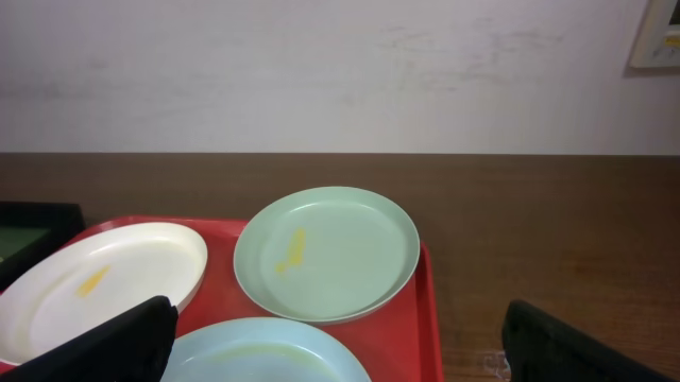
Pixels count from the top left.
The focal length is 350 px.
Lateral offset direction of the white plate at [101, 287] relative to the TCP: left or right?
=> Left, that's it.
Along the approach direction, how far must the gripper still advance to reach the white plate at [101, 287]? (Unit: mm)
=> About 205 millimeters, forward only.
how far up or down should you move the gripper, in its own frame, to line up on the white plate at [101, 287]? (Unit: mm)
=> Shift 166 millimeters down.
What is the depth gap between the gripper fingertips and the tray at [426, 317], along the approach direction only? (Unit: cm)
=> Around 14.5 centimeters forward.
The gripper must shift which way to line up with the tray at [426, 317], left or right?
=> Right, I think.
